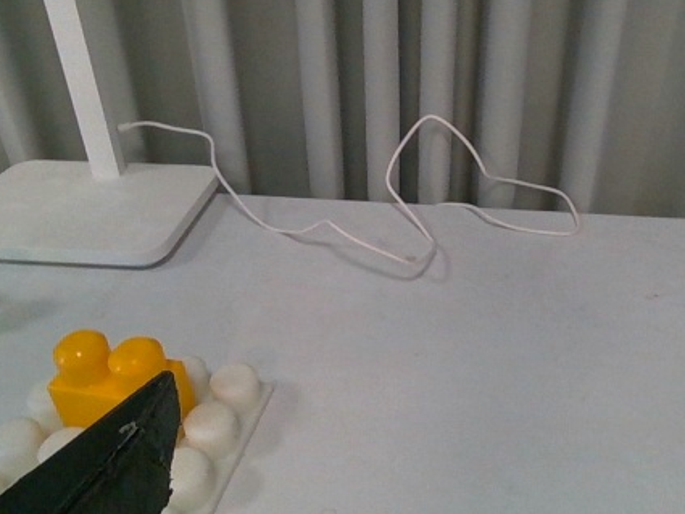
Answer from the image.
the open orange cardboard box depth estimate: no open orange cardboard box visible
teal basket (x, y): not visible
